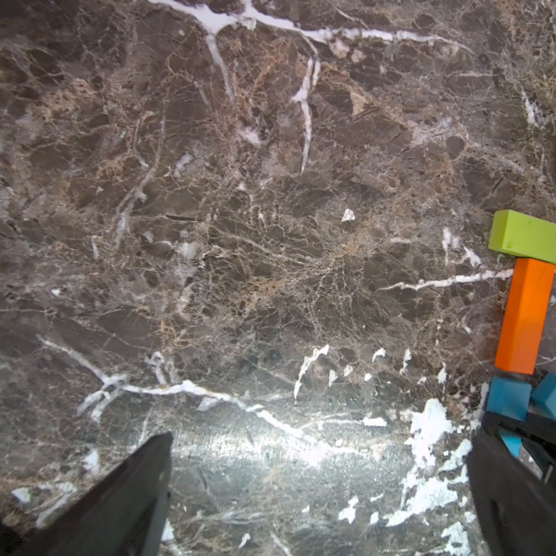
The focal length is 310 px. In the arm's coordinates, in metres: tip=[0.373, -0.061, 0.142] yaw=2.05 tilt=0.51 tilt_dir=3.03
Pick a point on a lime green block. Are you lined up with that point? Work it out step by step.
Lime green block: at (523, 236)
Going straight down, the gripper lands at: (266, 346)
Offset right in the image ≈ 0.204 m
Offset up in the image ≈ 0.073 m
Image right, in the arm's axes = (cos(yaw), sin(yaw)) = (cos(2.05), sin(2.05)) = (-0.461, 0.887)
Image up, in the arm's axes = (-sin(yaw), cos(yaw)) = (-0.887, -0.461)
Move = offset right × image right + offset up × image up = 0.204 × (-0.461, 0.887) + 0.073 × (-0.887, -0.461) = (-0.159, 0.147) m
Target = tip + move = (0.373, -0.061) + (-0.159, 0.147) = (0.214, 0.086) m
Distance to move = √((-0.159)² + 0.147²) = 0.217 m
Lined up (within 0.02 m)? 0.217 ≥ 0.02, so no
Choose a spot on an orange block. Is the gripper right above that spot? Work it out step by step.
Orange block: at (533, 273)
Going straight down, the gripper lands at: (266, 346)
Offset right in the image ≈ 0.214 m
Offset up in the image ≈ 0.045 m
Image right, in the arm's axes = (cos(yaw), sin(yaw)) = (cos(2.05), sin(2.05)) = (-0.461, 0.887)
Image up, in the arm's axes = (-sin(yaw), cos(yaw)) = (-0.887, -0.461)
Move = offset right × image right + offset up × image up = 0.214 × (-0.461, 0.887) + 0.045 × (-0.887, -0.461) = (-0.139, 0.169) m
Target = tip + move = (0.373, -0.061) + (-0.139, 0.169) = (0.234, 0.108) m
Distance to move = √((-0.139)² + 0.169²) = 0.219 m
Lined up (within 0.02 m)? 0.219 ≥ 0.02, so no
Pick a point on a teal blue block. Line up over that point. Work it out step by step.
Teal blue block: at (554, 398)
Going straight down, the gripper lands at: (266, 346)
Offset right in the image ≈ 0.244 m
Offset up in the image ≈ -0.057 m
Image right, in the arm's axes = (cos(yaw), sin(yaw)) = (cos(2.05), sin(2.05)) = (-0.461, 0.887)
Image up, in the arm's axes = (-sin(yaw), cos(yaw)) = (-0.887, -0.461)
Move = offset right × image right + offset up × image up = 0.244 × (-0.461, 0.887) + (-0.057) × (-0.887, -0.461) = (-0.062, 0.243) m
Target = tip + move = (0.373, -0.061) + (-0.062, 0.243) = (0.311, 0.182) m
Distance to move = √((-0.062)² + 0.243²) = 0.251 m
Lined up to begin with (within 0.02 m)? 0.251 ≥ 0.02, so no
